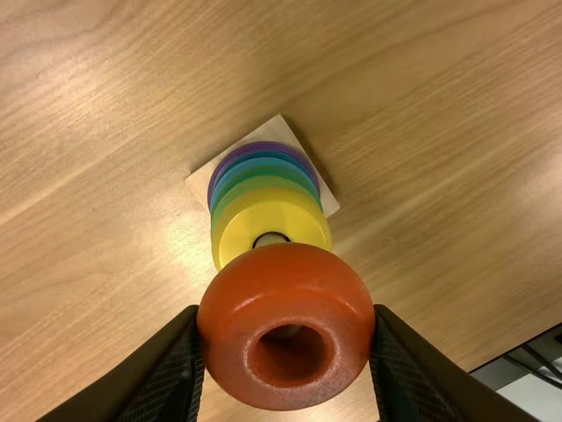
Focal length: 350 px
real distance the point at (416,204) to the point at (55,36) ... 0.293 meters
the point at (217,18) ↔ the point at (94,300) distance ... 0.239 meters
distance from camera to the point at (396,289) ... 0.304 meters
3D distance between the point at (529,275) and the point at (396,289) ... 0.127 meters
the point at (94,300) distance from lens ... 0.282 meters
